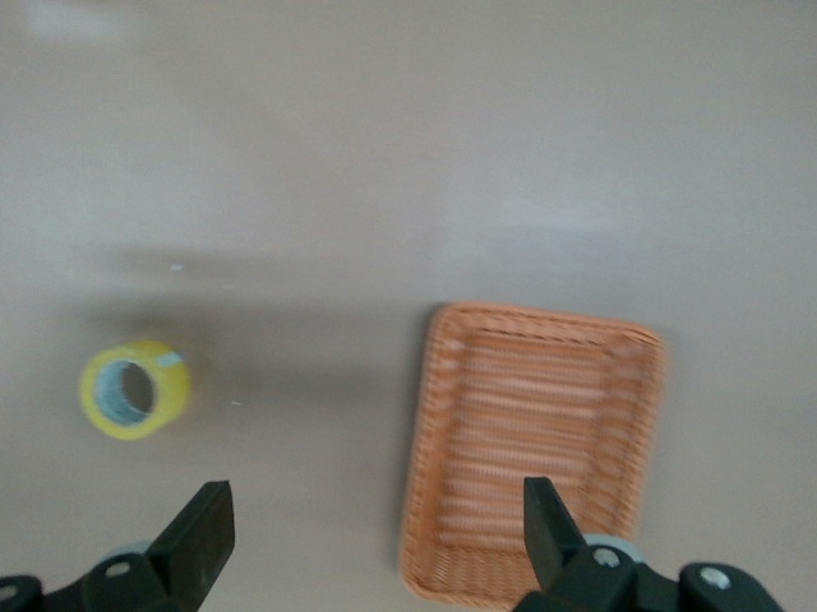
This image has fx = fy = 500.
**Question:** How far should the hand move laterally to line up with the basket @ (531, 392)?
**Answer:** The arm's lateral step to align the jaws with the basket is 15.5cm right.

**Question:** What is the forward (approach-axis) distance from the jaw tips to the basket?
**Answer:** Moving straight along its axis, the tool tip reaches the level of the basket after 40.5cm.

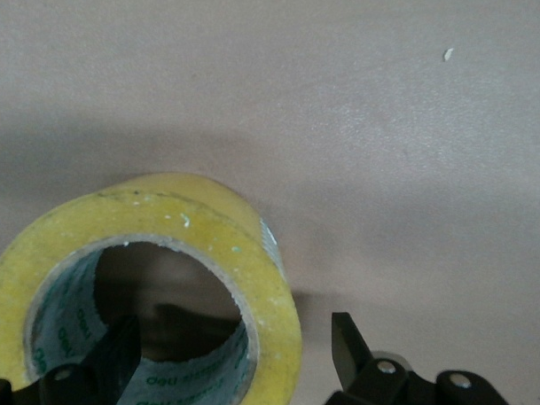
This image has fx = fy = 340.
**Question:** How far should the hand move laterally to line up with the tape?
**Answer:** The arm's lateral step to align the jaws with the tape is 6.5cm left.

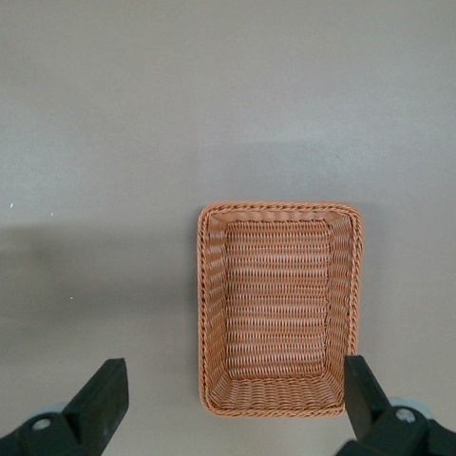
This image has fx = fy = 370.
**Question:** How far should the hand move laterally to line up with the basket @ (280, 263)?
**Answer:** The arm's lateral step to align the jaws with the basket is 4.8cm right.

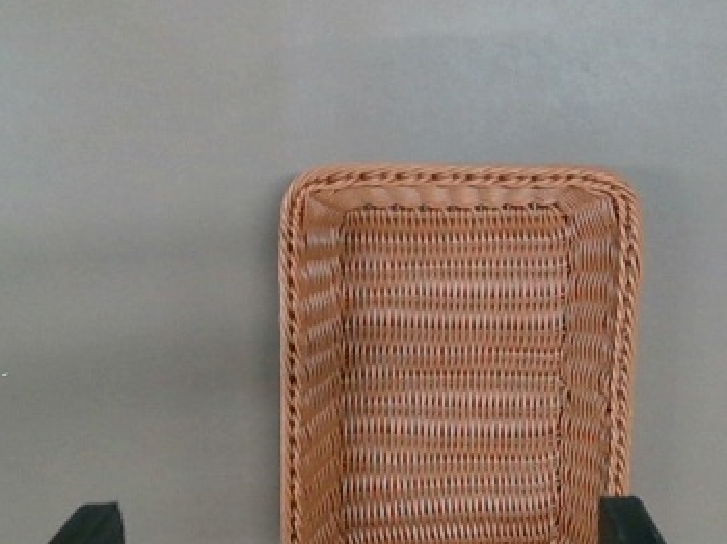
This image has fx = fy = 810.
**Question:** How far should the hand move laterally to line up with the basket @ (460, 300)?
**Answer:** The arm's lateral step to align the jaws with the basket is 4.8cm right.

